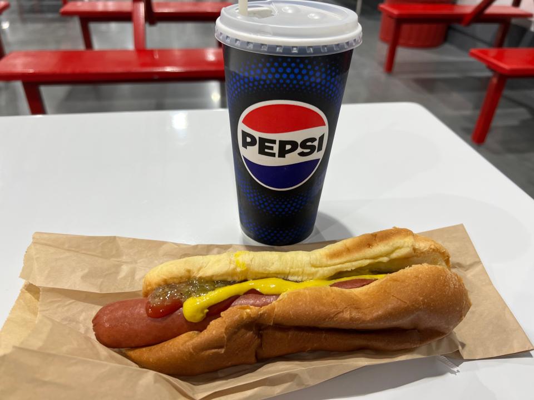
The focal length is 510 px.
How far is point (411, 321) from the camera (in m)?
0.28
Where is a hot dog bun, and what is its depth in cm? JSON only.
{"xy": [326, 315], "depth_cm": 27.5}
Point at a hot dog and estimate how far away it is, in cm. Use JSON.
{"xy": [287, 303], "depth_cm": 27.5}
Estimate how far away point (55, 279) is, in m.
0.30
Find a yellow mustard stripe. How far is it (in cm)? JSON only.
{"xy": [261, 285], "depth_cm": 28.8}
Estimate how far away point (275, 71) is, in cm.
26.7
